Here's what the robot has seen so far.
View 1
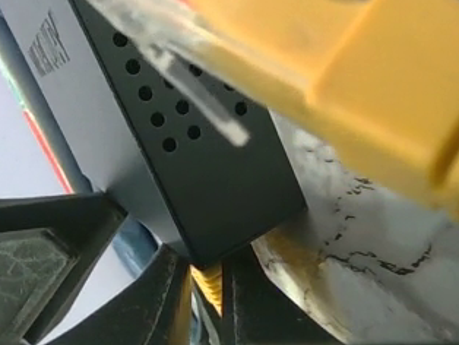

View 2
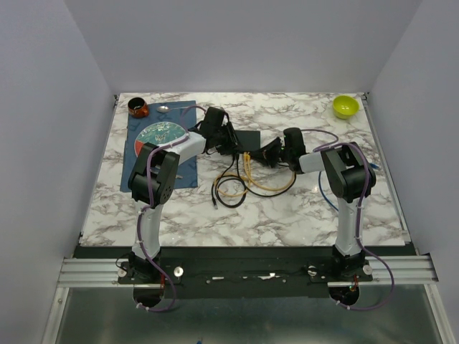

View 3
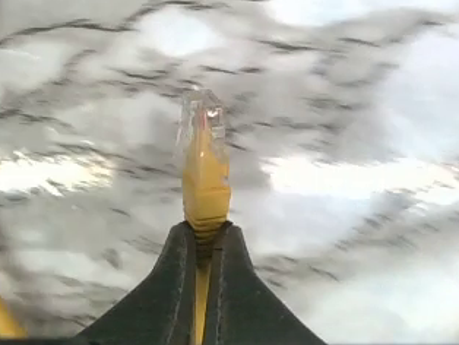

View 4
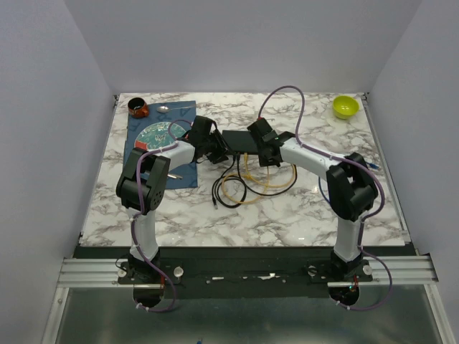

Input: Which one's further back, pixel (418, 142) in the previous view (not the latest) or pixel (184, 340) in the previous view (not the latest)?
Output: The farther one is pixel (418, 142) in the previous view (not the latest).
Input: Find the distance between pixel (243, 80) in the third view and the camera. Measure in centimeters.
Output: About 16.4 centimeters.
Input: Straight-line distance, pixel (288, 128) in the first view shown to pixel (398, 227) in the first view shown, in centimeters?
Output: I get 2.8 centimeters.
